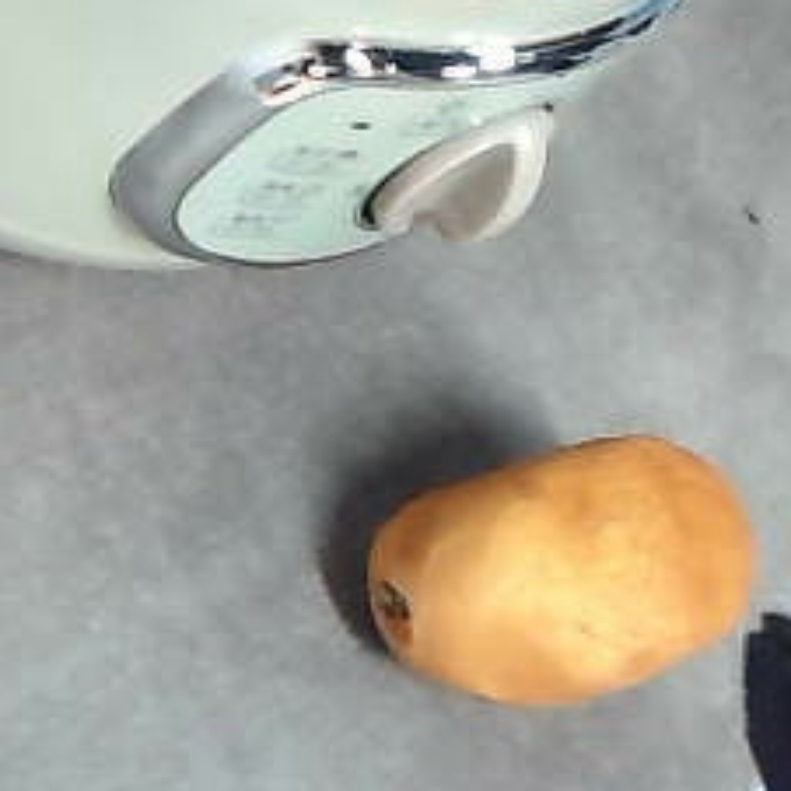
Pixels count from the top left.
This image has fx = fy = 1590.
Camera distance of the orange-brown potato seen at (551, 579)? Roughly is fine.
around 34 centimetres
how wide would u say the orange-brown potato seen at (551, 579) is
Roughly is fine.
around 5 centimetres
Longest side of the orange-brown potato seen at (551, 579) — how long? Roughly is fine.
around 9 centimetres
